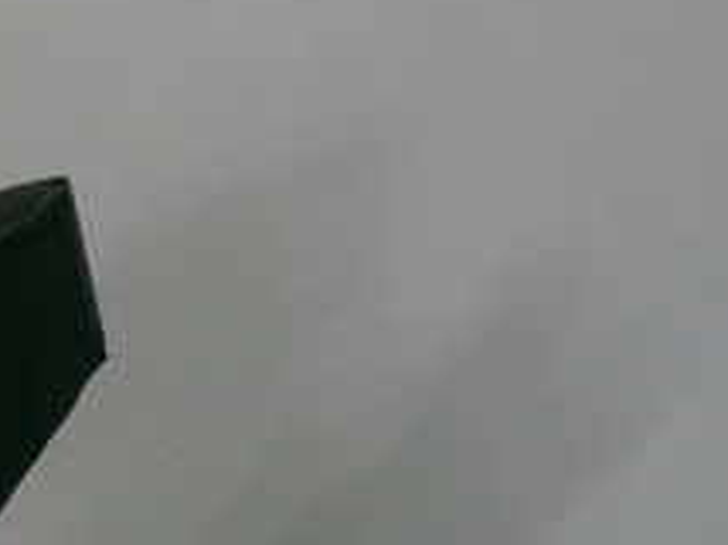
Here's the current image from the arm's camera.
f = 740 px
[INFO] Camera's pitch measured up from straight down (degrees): 30
